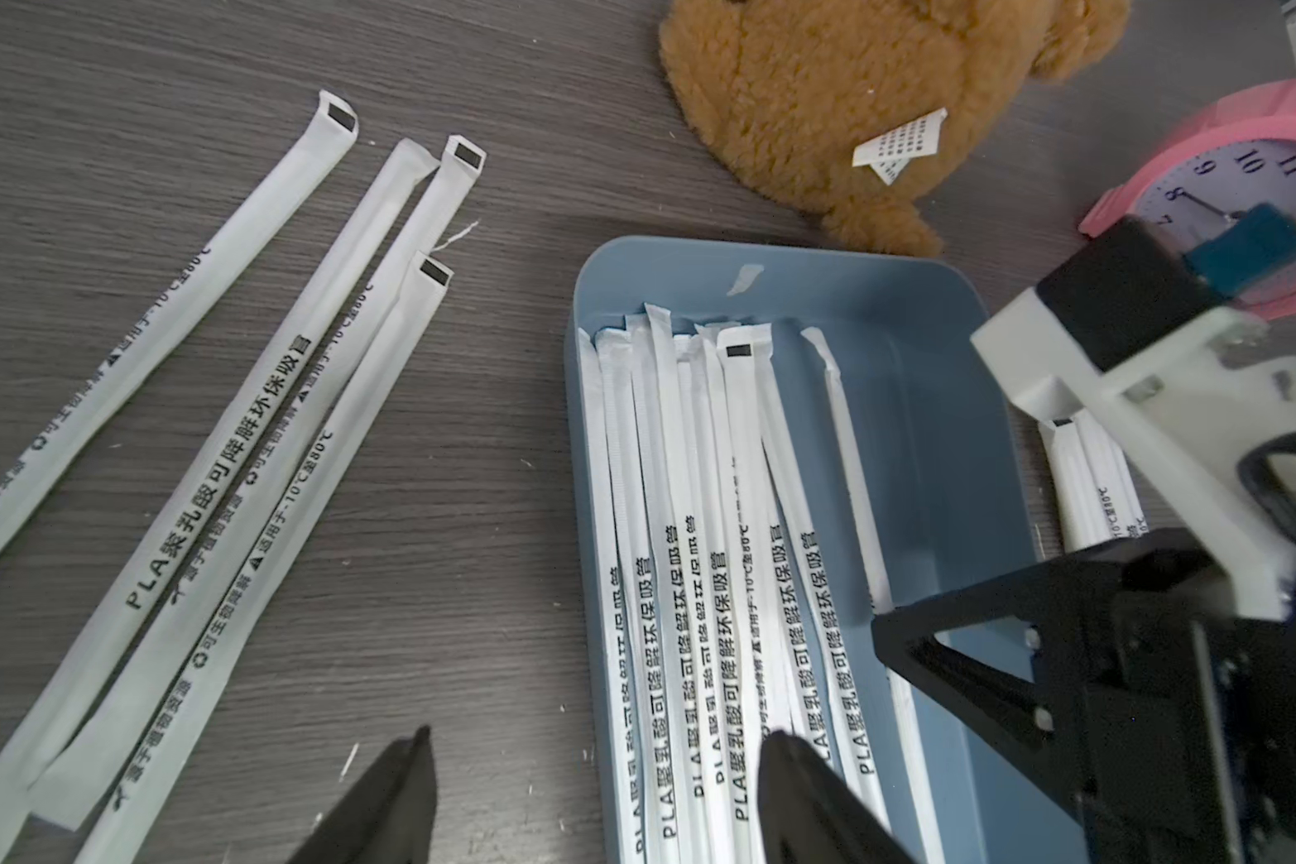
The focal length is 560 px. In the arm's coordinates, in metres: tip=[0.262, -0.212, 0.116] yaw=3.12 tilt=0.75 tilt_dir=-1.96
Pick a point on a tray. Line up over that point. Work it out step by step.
Tray: pixel (895, 309)
Where the gripper would land: (488, 685)
Gap right in the picture ≈ 0.172 m
Gap up in the picture ≈ 0.145 m
Picture right, in the arm's axes = (cos(yaw), sin(yaw)) = (cos(3.12), sin(3.12)) = (-1.000, 0.022)
Picture up, in the arm's axes = (-sin(yaw), cos(yaw)) = (-0.022, -1.000)
Move = gap right × picture right + gap up × picture up = 0.172 × (-1.000, 0.022) + 0.145 × (-0.022, -1.000) = (-0.175, -0.141) m
Target = tip + move = (0.262, -0.212) + (-0.175, -0.141) = (0.087, -0.353) m
Length of the move = √((-0.175)² + (-0.141)²) = 0.225 m
Already lined up (within 0.02 m)? 0.225 ≥ 0.02, so no
